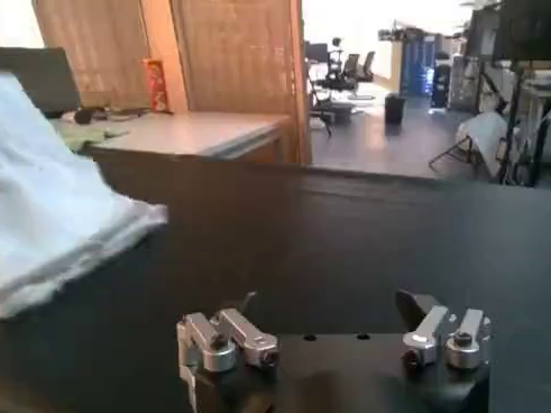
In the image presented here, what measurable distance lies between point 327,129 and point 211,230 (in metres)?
4.698

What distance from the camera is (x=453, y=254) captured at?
1.358 feet

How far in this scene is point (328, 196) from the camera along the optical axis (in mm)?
599

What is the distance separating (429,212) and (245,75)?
1.263 meters

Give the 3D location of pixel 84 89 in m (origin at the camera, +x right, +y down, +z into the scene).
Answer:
(-1.025, -0.632, 2.076)

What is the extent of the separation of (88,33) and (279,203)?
1.911 meters

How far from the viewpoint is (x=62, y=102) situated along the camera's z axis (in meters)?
1.546

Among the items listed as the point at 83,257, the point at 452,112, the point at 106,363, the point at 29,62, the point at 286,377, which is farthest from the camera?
the point at 452,112

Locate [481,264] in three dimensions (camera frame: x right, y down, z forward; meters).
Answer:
(0.233, 0.065, 0.390)

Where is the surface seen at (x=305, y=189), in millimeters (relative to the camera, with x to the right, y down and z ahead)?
(54, -30, 641)

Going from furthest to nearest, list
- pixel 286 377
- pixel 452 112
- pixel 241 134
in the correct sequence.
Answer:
pixel 452 112 → pixel 241 134 → pixel 286 377

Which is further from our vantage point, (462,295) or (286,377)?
(462,295)

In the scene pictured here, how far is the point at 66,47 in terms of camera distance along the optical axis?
1998 millimetres

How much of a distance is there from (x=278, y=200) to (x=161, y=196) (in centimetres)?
20.8

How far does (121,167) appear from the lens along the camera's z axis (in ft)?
2.759

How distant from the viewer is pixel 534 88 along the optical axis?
6.825 ft

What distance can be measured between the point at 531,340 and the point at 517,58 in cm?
219.0

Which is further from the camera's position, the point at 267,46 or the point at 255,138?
the point at 267,46

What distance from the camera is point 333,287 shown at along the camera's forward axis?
375mm

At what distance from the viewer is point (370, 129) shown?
4873 millimetres

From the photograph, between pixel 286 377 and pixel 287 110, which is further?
pixel 287 110

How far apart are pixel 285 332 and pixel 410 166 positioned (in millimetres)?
3339

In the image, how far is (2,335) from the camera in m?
0.352
